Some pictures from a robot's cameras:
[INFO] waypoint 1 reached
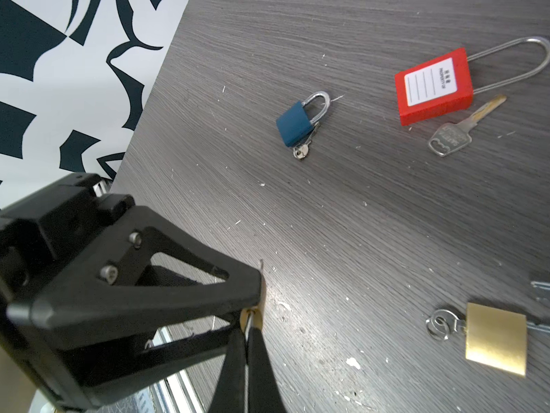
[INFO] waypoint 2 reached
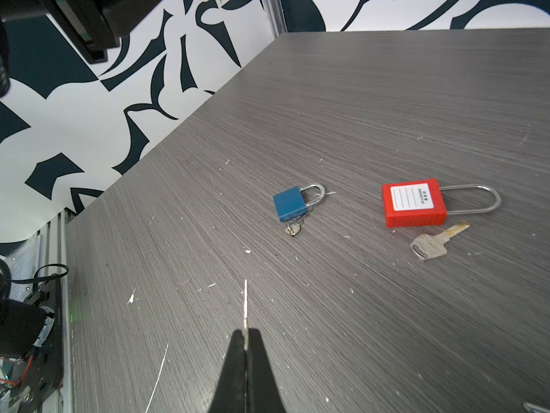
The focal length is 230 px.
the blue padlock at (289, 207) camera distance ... 11.2 inches
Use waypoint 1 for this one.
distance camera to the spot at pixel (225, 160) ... 13.2 inches
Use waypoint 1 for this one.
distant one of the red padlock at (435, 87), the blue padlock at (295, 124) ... The blue padlock
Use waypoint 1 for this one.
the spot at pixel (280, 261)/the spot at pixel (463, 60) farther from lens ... The spot at pixel (280, 261)
